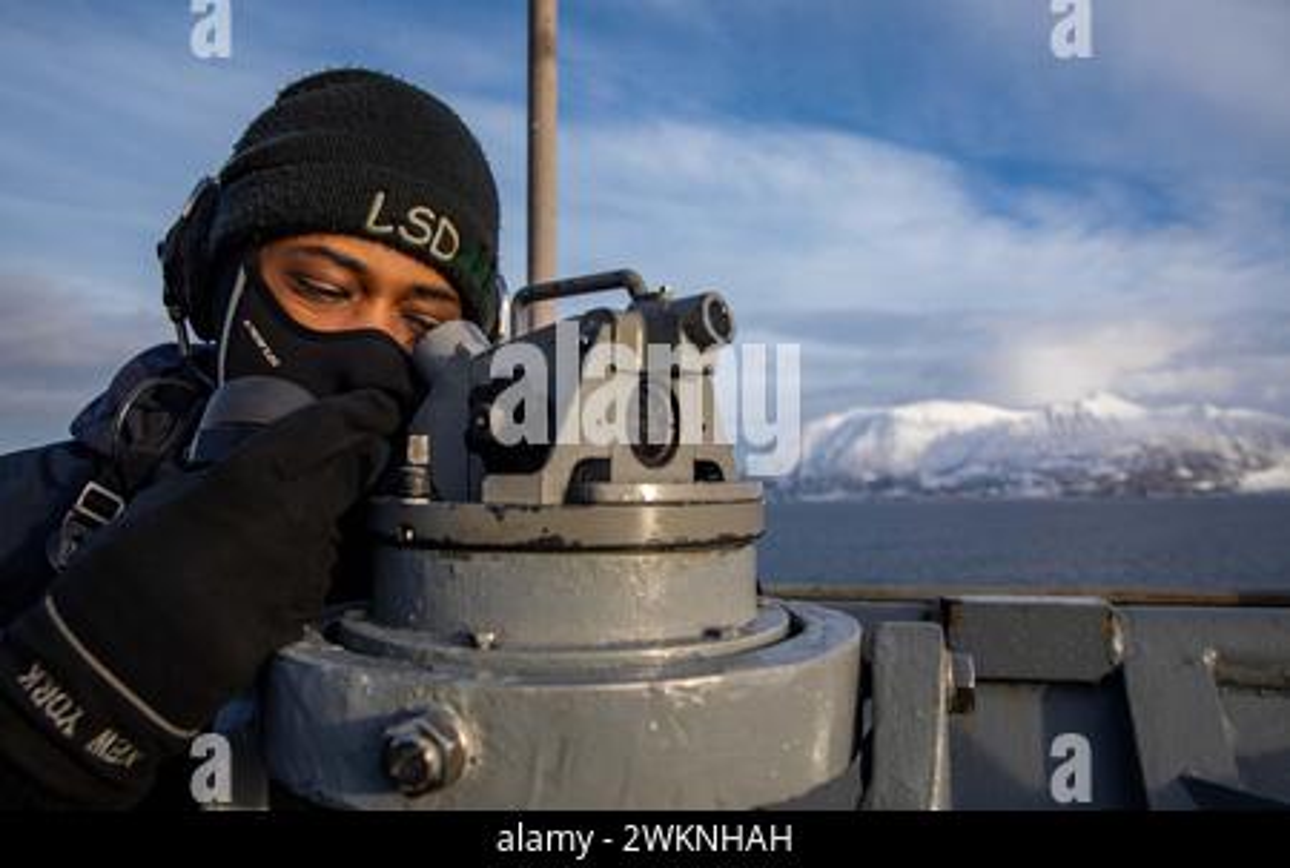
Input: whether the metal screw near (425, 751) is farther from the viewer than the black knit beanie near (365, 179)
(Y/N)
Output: N.
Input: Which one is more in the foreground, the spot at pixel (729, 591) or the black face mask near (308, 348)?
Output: Going with the spot at pixel (729, 591).
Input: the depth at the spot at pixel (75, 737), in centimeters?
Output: Depth: 60.7 cm.
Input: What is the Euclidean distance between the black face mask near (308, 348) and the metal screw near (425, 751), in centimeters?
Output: I get 37.4 cm.
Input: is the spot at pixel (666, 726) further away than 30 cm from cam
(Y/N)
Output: Y.
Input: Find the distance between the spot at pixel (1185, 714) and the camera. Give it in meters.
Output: Somewhere near 0.863 m.
